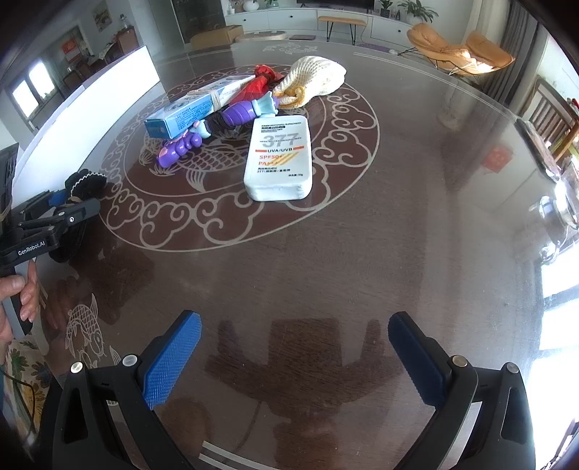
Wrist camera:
How far does the camera sit from the white sunscreen box, in inches? Roughly is fine.
Answer: Approximately 6 inches.
Locate a cream knitted pouch and estimate the distance from the camera (inches).
Answer: [311, 81], 7 inches
